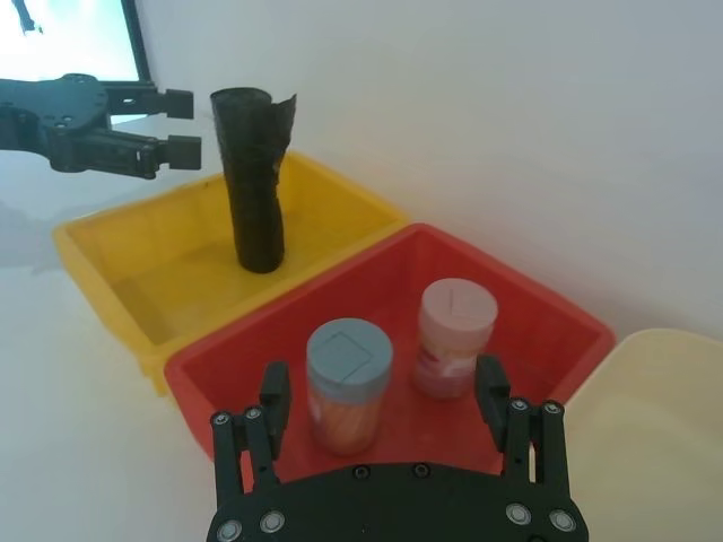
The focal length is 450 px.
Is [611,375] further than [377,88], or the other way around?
[377,88]

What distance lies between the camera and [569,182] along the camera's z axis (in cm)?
35.1

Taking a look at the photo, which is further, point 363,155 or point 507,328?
point 363,155

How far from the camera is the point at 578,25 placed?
0.977 ft

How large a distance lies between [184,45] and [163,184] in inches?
9.25

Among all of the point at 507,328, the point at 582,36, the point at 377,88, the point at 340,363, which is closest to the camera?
the point at 340,363

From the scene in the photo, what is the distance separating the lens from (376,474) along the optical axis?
110mm

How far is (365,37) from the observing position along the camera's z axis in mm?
424

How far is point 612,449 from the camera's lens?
12.03 inches

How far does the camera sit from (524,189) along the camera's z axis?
1.259 ft

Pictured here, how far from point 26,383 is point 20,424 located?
0.04 m

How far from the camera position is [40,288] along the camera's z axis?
0.40 meters

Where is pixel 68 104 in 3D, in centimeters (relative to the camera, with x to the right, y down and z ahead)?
(-16.8, -9.5, 25.0)

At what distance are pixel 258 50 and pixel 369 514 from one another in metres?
0.56

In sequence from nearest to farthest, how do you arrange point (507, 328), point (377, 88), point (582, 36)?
point (582, 36) → point (507, 328) → point (377, 88)

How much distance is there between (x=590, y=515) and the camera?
273 millimetres

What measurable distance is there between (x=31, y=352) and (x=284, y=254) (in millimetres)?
228

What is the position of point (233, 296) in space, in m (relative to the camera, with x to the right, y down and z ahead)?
(-0.121, 0.024, 0.413)

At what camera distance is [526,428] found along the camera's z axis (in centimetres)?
13.9

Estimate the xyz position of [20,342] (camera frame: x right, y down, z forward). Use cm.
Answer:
(-27.7, 5.8, 35.6)

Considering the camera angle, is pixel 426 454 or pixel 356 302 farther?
pixel 356 302

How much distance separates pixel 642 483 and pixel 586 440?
3.9 centimetres

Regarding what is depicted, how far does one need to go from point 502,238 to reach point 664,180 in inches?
5.62
